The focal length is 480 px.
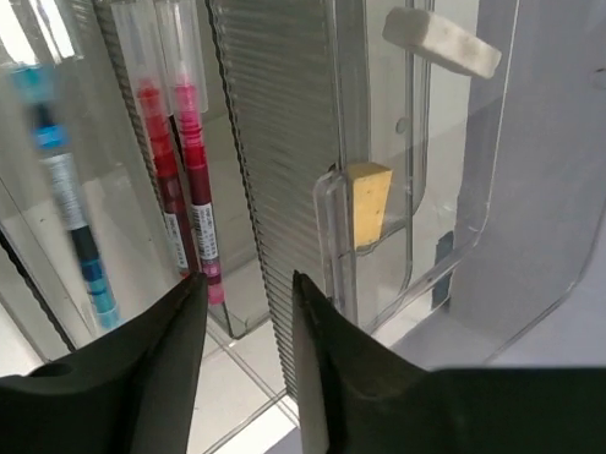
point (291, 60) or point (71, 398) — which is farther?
point (291, 60)

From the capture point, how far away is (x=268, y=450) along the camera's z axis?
48.3 cm

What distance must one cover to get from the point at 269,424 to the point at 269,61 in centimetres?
40.1

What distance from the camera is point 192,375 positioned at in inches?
4.92

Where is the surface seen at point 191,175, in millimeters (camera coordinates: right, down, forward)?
(-47, -22, 199)

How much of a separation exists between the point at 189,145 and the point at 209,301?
84 millimetres

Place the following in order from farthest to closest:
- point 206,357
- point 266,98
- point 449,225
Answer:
point 449,225, point 206,357, point 266,98

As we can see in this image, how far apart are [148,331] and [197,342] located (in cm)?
4.4

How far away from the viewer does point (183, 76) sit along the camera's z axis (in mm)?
179

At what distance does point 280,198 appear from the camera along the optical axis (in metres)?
0.15

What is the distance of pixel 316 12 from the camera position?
0.348 ft

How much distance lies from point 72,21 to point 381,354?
0.20 m

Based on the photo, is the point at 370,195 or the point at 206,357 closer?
the point at 370,195

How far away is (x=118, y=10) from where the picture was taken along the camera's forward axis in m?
0.16

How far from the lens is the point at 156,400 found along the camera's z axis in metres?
0.09

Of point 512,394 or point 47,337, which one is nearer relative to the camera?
point 512,394

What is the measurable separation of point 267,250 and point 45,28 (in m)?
0.14

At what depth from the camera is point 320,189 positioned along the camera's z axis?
4.81 inches

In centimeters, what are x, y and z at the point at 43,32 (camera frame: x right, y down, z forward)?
(-11.3, -8.5, 19.9)

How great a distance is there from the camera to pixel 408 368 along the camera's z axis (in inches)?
3.07

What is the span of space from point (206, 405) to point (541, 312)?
35.9cm

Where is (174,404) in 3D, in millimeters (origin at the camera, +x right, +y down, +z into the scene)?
(-28, 38, 101)

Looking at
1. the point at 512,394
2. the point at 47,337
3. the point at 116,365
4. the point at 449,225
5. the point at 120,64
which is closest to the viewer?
the point at 512,394
